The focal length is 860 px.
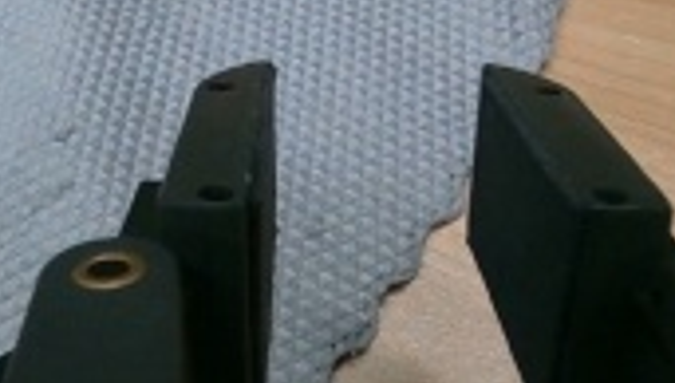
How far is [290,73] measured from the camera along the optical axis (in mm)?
159

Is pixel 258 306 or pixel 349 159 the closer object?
pixel 258 306

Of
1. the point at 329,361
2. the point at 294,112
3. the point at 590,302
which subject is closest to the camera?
the point at 590,302

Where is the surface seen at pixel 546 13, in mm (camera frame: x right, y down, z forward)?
(40, -35, 165)

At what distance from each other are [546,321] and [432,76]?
84mm

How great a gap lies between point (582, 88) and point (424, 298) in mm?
51

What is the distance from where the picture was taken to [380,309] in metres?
0.139

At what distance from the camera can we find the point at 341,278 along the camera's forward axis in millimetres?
139

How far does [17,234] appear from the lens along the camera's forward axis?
142mm

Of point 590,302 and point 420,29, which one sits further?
point 420,29

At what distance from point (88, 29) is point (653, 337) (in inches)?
4.94

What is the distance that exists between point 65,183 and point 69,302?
0.279 ft

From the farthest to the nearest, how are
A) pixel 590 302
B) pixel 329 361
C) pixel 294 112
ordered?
pixel 294 112 → pixel 329 361 → pixel 590 302

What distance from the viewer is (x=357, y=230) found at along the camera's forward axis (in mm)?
143

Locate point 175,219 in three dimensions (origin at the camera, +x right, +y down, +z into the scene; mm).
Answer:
(-14, 2, 75)

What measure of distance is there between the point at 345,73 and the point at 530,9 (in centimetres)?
3.9

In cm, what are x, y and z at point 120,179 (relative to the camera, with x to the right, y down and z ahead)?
(-3.8, -0.2, 14.7)

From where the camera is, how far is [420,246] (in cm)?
14.3

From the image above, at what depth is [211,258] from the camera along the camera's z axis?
7.5 centimetres

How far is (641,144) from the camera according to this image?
0.501 feet

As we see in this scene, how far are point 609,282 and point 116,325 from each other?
4.2 centimetres

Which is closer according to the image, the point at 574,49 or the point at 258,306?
the point at 258,306

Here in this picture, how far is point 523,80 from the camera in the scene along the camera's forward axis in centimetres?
9.9
